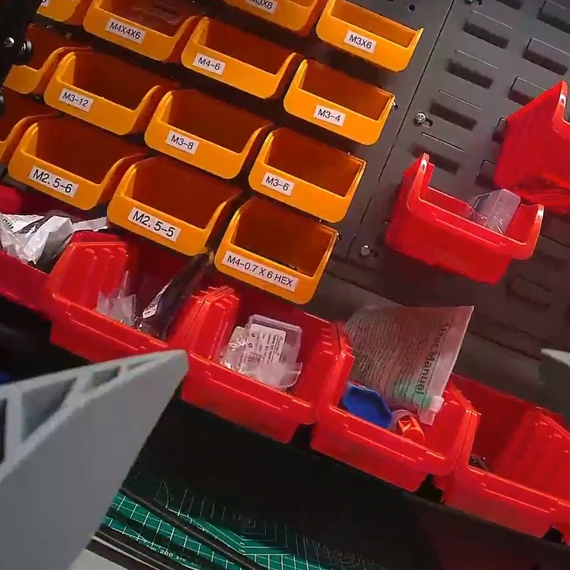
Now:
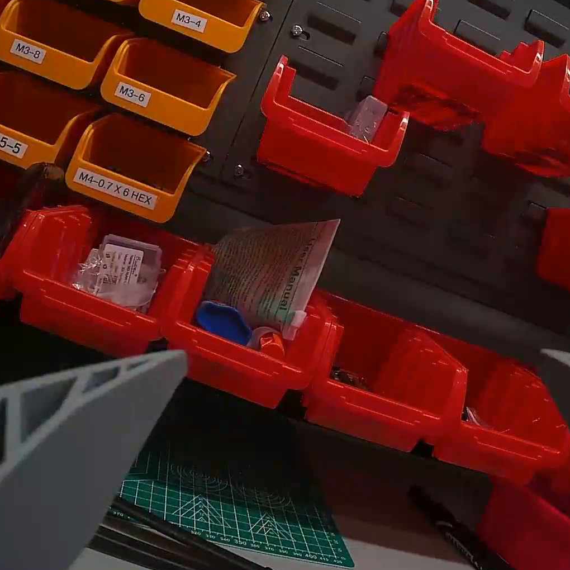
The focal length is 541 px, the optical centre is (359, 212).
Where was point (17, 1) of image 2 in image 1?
[171, 95]
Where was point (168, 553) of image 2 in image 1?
out of view
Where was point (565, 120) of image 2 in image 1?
out of view
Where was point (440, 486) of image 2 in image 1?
[554, 567]
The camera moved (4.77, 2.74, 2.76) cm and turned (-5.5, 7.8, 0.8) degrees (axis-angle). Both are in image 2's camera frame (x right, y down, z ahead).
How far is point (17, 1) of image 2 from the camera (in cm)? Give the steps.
Match in image 1: (171, 95)
Lens distortion: too large to triangulate
Estimated depth ≈ 41.9 cm
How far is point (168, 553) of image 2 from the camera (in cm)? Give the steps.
Match in image 1: out of view, so can't triangulate
Estimated depth ≈ 28.5 cm
